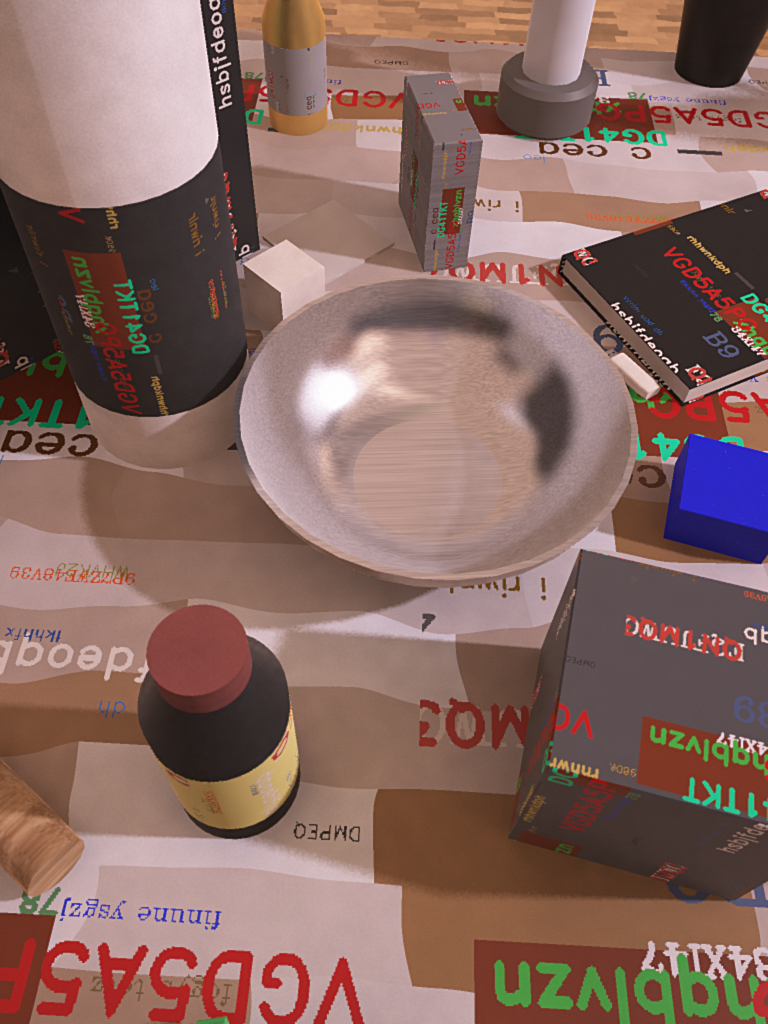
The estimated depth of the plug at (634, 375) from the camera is 0.481 meters.
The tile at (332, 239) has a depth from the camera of 0.550 meters.
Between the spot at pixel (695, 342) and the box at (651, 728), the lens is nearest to the box at (651, 728).
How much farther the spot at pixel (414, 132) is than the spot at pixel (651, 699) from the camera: 0.218 meters.
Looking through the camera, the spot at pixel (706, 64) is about 0.661 meters away.
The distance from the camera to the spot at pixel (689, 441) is 0.429 meters.
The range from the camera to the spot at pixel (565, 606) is 0.327 meters.
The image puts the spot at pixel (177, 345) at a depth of 0.379 meters.
